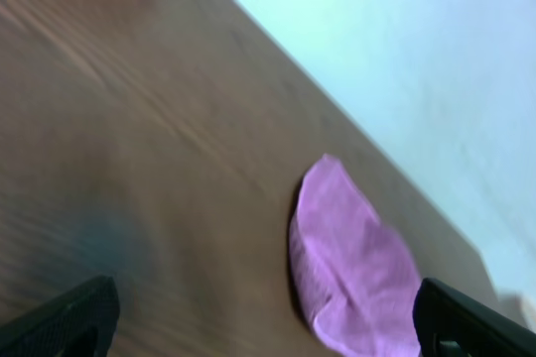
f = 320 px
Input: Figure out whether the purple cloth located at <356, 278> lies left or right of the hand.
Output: Confirmed: right.
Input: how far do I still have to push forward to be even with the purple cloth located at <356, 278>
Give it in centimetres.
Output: 23 centimetres forward.
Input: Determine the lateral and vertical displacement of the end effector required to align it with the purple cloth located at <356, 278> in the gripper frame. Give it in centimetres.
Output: Shift 11 centimetres right and 21 centimetres down.
